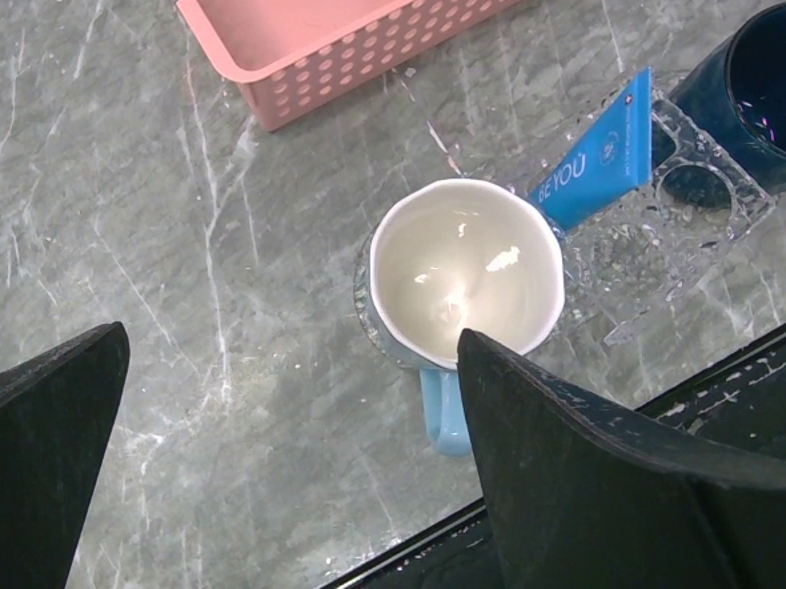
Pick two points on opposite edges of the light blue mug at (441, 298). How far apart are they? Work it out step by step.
True size ≈ 8.0 cm
Opposite edges: (363, 246), (524, 354)
Size in pixels = √((524 - 363)² + (354 - 246)²) = 194 px
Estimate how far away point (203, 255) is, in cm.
36.8
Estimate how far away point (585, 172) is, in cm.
24.4
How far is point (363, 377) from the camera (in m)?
0.349
